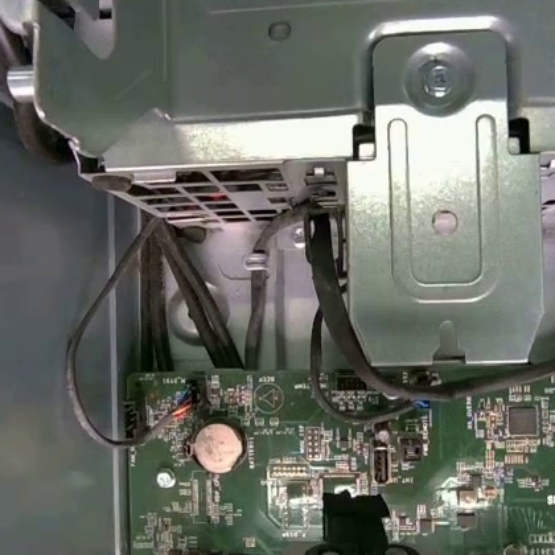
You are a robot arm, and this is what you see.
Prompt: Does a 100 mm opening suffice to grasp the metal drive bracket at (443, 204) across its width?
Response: Yep.

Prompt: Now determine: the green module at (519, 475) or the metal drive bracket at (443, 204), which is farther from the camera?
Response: green module

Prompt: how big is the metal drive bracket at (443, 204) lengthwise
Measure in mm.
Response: 82

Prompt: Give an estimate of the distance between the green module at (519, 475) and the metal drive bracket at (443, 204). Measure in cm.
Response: 13.1

